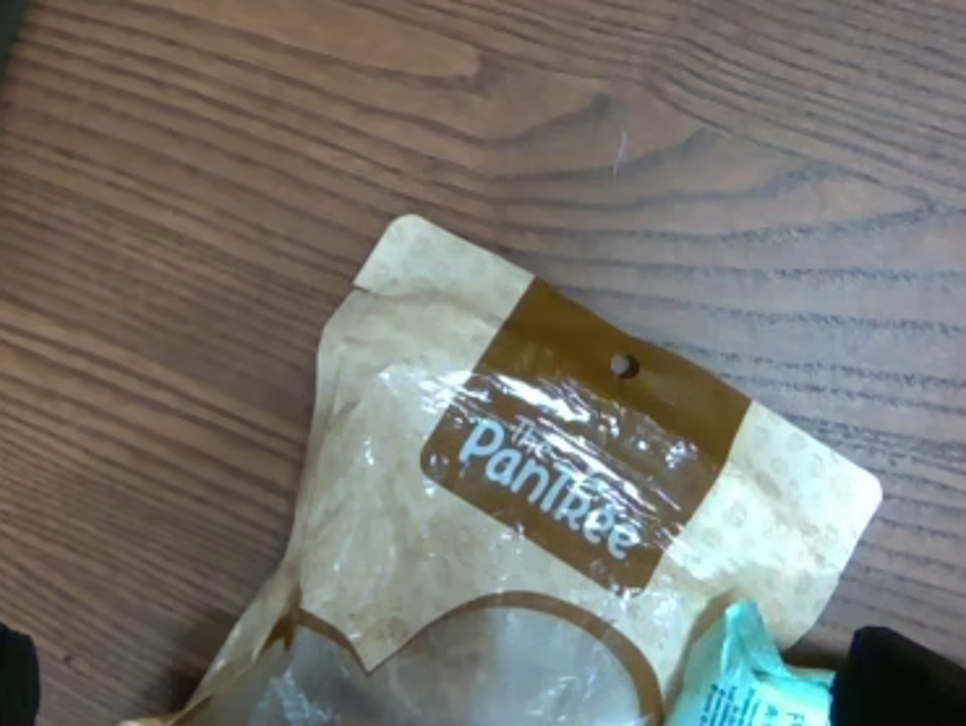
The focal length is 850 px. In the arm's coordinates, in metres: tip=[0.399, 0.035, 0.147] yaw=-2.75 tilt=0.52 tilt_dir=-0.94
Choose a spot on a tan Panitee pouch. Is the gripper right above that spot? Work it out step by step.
Tan Panitee pouch: pixel (560, 494)
Spot straight below the gripper: (486, 515)
Gap right in the picture ≈ 0.020 m
Gap up in the picture ≈ 0.006 m
Picture right, in the arm's axes = (cos(yaw), sin(yaw)) = (cos(-2.75), sin(-2.75)) = (-0.924, -0.382)
Picture up, in the arm's axes = (-sin(yaw), cos(yaw)) = (0.382, -0.924)
Move = gap right × picture right + gap up × picture up = 0.020 × (-0.924, -0.382) + 0.006 × (0.382, -0.924) = (-0.016, -0.013) m
Target = tip + move = (0.399, 0.035) + (-0.016, -0.013) = (0.383, 0.022) m
Distance to move = √((-0.016)² + (-0.013)²) = 0.021 m
Lined up (within 0.02 m)? 0.021 ≥ 0.02, so no
